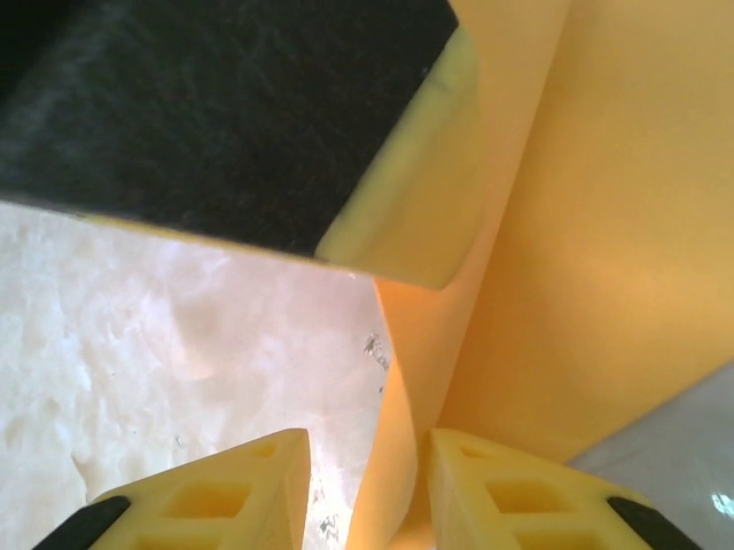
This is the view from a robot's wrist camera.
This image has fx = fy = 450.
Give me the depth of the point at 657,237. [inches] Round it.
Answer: 4
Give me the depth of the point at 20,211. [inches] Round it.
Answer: 10
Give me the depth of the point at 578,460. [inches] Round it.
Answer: 4
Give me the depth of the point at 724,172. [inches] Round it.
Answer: 4
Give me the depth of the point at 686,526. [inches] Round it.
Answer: 4
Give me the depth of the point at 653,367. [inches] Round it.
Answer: 4
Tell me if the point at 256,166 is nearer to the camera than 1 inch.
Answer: No
